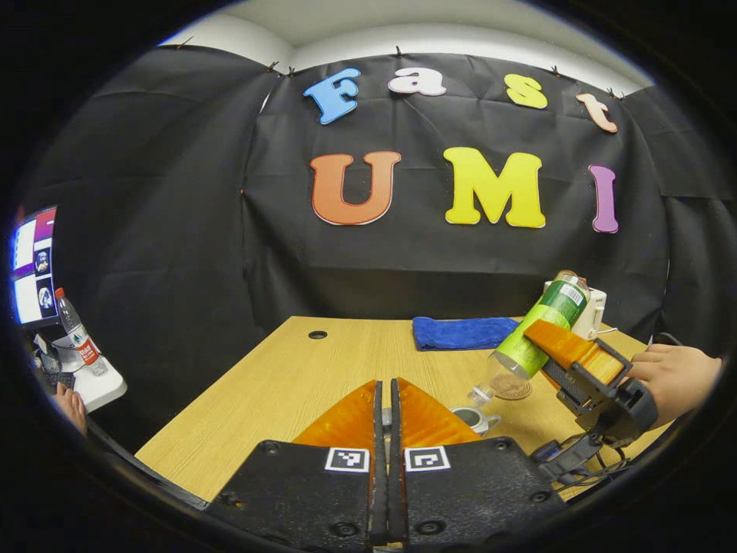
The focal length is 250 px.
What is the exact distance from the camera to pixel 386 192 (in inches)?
28.03

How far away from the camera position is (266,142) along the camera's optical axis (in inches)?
28.78

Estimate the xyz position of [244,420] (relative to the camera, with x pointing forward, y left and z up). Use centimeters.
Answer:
(26.9, 18.9, -23.7)

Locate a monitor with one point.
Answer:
(34, 266)

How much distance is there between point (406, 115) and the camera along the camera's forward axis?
672 mm

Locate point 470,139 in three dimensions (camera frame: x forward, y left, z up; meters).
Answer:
(0.624, -0.318, 0.506)

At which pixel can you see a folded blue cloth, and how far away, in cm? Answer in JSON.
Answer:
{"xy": [463, 332], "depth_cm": 57.8}

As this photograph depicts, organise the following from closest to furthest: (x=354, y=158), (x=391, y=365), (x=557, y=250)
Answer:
(x=391, y=365) < (x=557, y=250) < (x=354, y=158)

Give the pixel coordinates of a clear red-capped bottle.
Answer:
(75, 326)

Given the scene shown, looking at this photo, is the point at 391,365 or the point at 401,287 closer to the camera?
the point at 391,365

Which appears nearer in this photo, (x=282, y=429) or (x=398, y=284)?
(x=282, y=429)

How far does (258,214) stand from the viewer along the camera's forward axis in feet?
2.486

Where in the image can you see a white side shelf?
[99,389]

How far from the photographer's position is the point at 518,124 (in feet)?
1.865

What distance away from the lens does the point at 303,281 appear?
30.95 inches

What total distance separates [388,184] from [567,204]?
59.6cm

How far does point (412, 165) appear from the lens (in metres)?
0.687

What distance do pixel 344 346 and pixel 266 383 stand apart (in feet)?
0.741

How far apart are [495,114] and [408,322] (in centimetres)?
86.7

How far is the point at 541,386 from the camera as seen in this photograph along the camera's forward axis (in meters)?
0.327

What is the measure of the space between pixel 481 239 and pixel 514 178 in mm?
257
